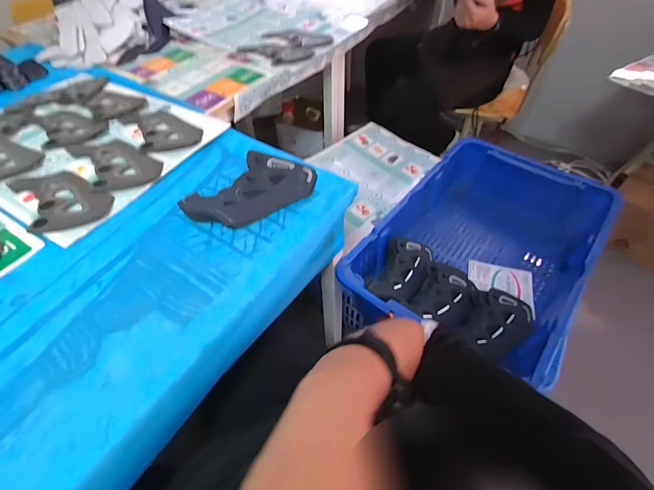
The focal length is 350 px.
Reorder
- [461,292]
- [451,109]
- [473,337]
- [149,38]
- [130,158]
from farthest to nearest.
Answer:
[451,109] → [149,38] → [461,292] → [473,337] → [130,158]

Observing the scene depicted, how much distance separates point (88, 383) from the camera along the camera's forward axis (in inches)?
15.98

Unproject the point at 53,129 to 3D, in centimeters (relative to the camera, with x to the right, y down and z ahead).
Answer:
(-59.4, -25.2, 75.2)

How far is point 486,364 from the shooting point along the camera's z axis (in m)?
0.364

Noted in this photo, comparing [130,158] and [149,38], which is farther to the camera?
[149,38]

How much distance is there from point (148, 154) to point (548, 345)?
92.4cm

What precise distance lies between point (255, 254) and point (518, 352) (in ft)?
2.151

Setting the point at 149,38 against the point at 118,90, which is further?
the point at 149,38

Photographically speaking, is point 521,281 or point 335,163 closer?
point 521,281

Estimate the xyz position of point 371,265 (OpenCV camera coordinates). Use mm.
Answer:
(116, 53, 895)

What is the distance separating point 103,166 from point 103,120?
7.28 inches

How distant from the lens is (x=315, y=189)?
1.989ft

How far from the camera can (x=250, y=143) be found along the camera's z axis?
0.705m

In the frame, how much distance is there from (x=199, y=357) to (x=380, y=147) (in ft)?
3.586

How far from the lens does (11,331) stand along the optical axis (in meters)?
0.449

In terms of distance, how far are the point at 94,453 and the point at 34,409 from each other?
0.096m

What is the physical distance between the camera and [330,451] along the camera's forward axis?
205 mm

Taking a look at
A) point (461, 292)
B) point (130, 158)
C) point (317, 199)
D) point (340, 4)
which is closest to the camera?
point (317, 199)

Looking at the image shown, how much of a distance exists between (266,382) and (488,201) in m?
0.990

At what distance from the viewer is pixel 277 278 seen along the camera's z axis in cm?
50.7

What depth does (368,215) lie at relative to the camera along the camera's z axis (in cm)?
112.7

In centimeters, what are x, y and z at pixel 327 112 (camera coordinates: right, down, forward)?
(0.3, -49.1, 128.3)

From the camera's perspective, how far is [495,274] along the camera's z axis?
0.962m
